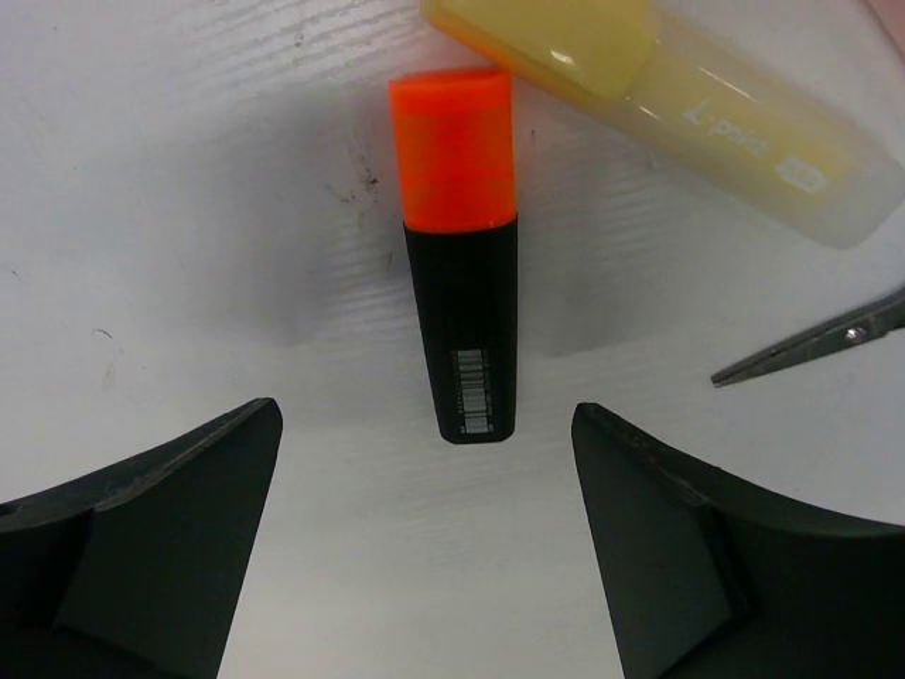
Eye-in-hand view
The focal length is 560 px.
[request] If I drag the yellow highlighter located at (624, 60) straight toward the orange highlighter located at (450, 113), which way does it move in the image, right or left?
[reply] left
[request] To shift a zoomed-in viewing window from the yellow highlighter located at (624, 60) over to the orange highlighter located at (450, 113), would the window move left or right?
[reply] left
